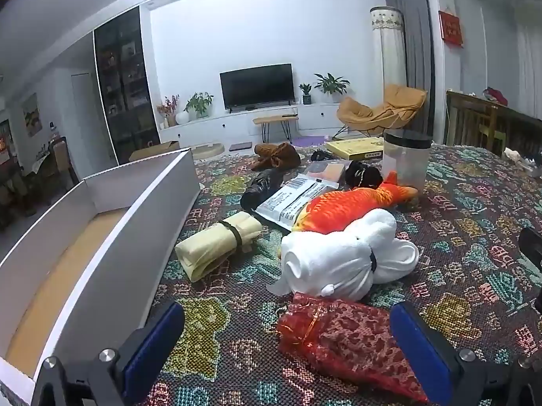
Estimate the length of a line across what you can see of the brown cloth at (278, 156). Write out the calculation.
Actual size ≈ 9.2 cm
Edge pixels: (259, 156), (299, 156)
Size in pixels = 299 - 259 = 40 px
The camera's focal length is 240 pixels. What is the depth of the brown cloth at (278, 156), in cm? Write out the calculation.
Depth = focal length × actual size / size in pixels = 240 × 9.2 / 40 = 55.2 cm
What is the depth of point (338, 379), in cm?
16.7
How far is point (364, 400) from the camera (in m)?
0.147
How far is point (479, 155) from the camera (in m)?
0.590
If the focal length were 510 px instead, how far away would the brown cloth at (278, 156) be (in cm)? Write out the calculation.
Depth = focal length × actual size / size in pixels = 510 × 9.2 / 40 = 117.3 cm
